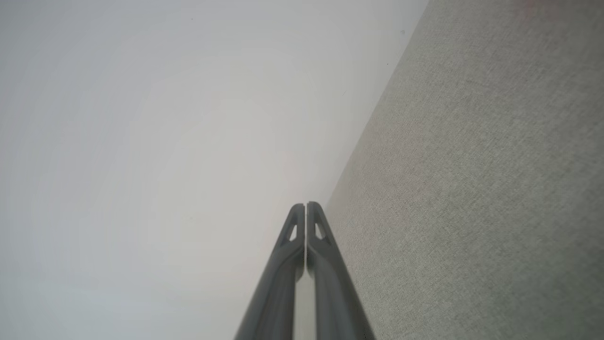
How far does the spot at pixel (527, 73) lie from the point of view of this shot (inches)? -> 5.8
How far does the spot at pixel (484, 63) lie from the point of view of this shot (inches)? -> 7.3
How far does the spot at pixel (527, 61) lie from the point of view of this shot (inches)? -> 5.9
